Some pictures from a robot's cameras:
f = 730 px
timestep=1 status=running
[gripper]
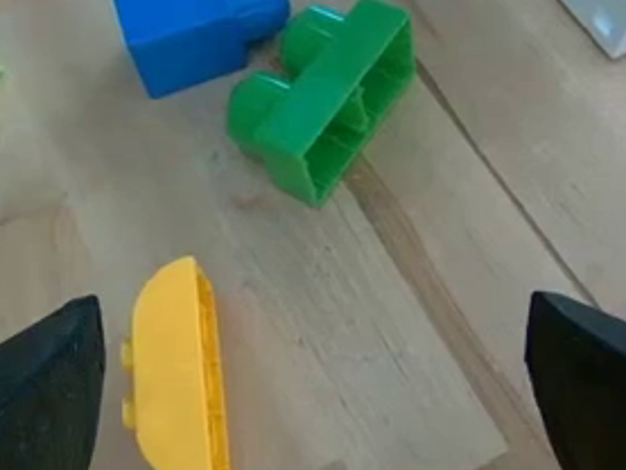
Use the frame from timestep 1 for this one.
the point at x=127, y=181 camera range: 10.1 inches
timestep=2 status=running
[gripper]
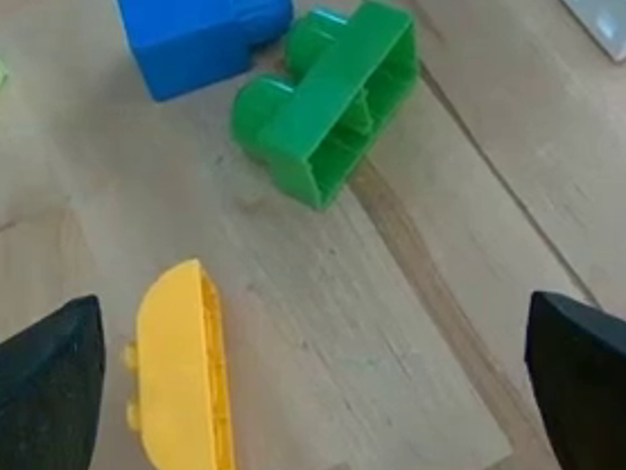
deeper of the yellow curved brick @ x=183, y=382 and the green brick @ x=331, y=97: The green brick
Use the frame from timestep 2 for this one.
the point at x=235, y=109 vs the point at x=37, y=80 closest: The point at x=235, y=109
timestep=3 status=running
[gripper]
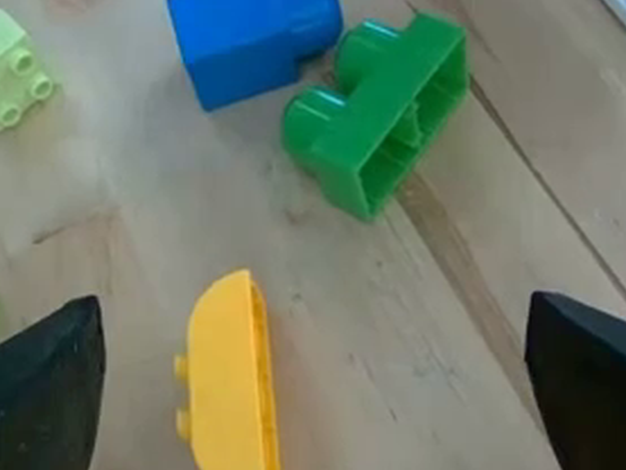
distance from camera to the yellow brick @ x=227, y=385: 7.9 inches
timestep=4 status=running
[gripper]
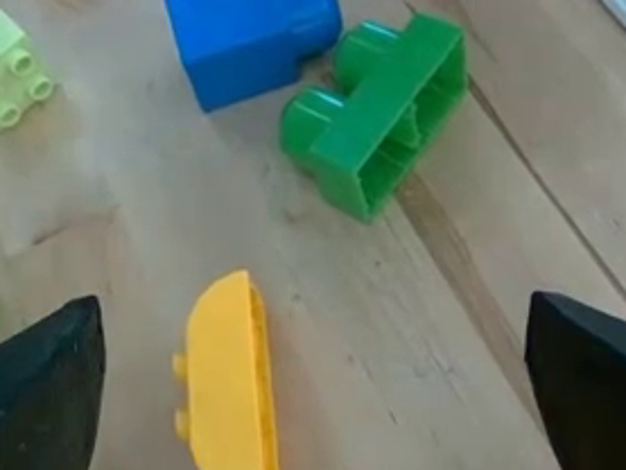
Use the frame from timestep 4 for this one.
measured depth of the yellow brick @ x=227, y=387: 7.9 inches
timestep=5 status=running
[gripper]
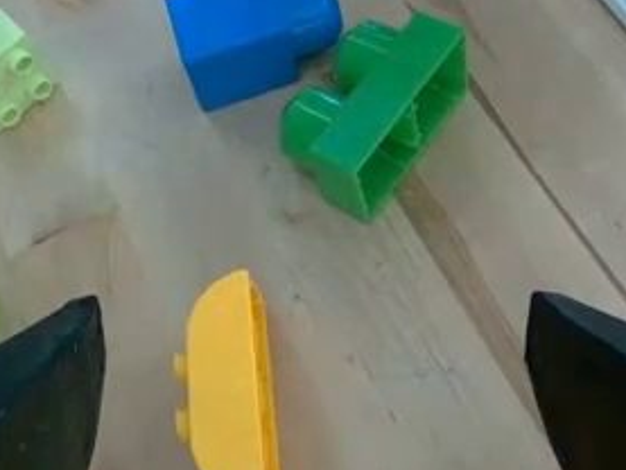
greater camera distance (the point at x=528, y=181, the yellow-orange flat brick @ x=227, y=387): The point at x=528, y=181
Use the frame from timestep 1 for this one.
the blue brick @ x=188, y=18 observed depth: 9.6 inches
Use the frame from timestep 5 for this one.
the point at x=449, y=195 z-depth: 9.9 inches
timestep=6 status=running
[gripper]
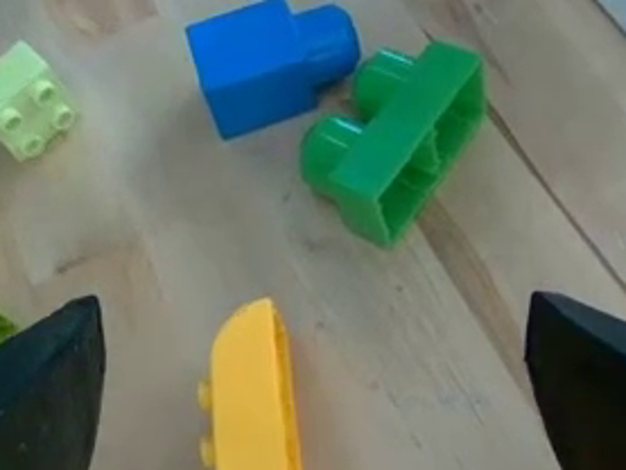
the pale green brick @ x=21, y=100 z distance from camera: 10.4 inches
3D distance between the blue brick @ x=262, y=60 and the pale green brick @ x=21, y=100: 3.6 inches
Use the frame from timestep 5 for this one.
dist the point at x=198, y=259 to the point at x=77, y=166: 2.4 inches
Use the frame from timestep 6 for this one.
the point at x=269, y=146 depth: 10.8 inches
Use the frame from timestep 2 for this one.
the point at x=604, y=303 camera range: 9.0 inches
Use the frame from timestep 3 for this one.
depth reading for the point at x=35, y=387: 3.0 inches
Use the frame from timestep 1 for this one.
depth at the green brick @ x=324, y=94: 9.0 inches
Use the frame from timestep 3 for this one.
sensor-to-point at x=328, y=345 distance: 9.2 inches
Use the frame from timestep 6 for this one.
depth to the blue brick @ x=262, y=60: 9.9 inches
